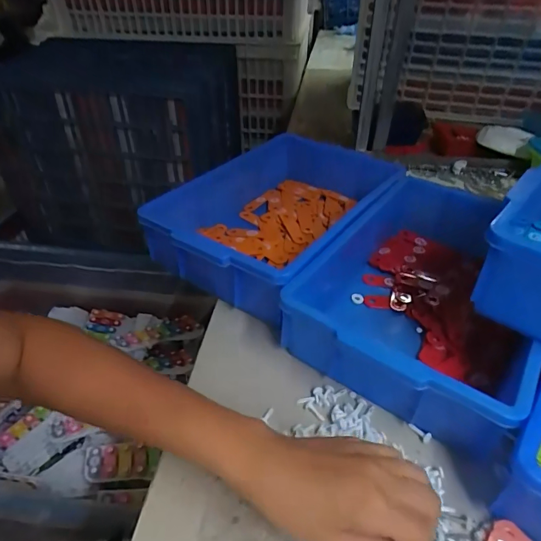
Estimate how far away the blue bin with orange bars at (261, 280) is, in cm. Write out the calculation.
Opposite edges: (139, 220), (401, 170)
Real size ≈ 41.8 cm
Apparent size = √((401 − 139)² + (220 − 170)²) = 267 px
Focal length ≈ 410 px
Distance = focal length × real size / apparent size = 410 × 41.8 / 267 = 64.2 cm
